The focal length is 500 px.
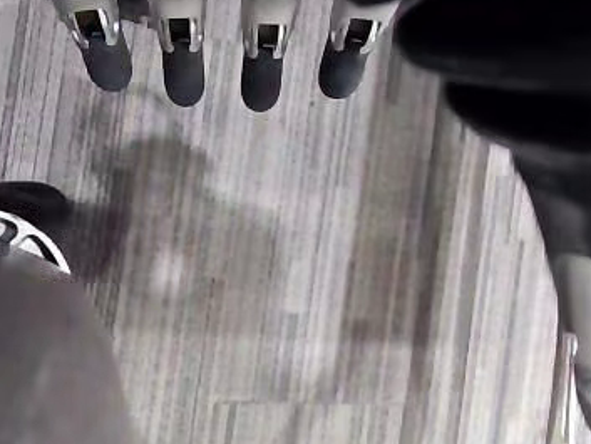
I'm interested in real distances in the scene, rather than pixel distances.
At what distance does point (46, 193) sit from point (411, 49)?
1.803ft

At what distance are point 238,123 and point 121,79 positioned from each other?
19.51 inches

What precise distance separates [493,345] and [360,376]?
249mm

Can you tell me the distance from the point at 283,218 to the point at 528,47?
61.1 cm

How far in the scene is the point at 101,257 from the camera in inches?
22.67

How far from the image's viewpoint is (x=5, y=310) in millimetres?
124

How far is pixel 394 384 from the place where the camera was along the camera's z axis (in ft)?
2.551

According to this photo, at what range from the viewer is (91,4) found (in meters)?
0.120

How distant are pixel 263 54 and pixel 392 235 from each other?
0.623 m

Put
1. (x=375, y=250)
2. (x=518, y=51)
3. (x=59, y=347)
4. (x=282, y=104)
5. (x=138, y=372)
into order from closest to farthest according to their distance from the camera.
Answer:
1. (x=518, y=51)
2. (x=59, y=347)
3. (x=138, y=372)
4. (x=282, y=104)
5. (x=375, y=250)

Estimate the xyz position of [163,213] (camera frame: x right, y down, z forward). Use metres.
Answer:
(-0.162, -0.010, 0.606)

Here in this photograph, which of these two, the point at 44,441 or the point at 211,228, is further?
the point at 211,228

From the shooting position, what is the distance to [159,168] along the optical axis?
0.602 metres

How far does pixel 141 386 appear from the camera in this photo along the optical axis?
23.82 inches

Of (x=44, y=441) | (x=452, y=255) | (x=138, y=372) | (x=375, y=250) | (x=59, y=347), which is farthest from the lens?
(x=452, y=255)

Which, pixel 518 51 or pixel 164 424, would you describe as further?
pixel 164 424

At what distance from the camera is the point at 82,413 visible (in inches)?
5.18

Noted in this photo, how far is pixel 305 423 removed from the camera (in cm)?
71.4

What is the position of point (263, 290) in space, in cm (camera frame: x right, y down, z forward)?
(-4.3, 9.0, 67.0)

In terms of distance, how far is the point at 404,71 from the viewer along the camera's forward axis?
0.755m

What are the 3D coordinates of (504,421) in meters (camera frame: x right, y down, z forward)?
(0.340, 0.327, 0.884)

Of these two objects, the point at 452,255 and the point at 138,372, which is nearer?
the point at 138,372

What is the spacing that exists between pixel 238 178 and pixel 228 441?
343mm
